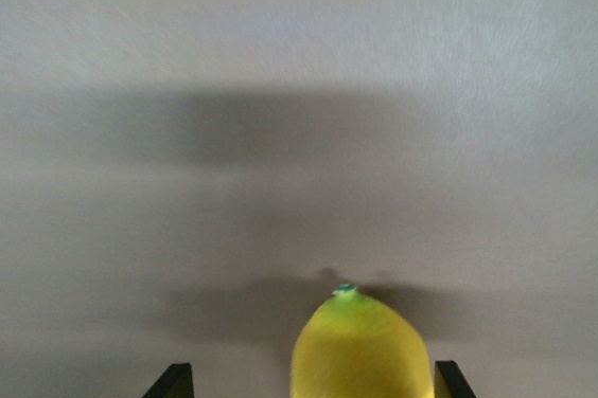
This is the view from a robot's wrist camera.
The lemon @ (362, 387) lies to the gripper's right.
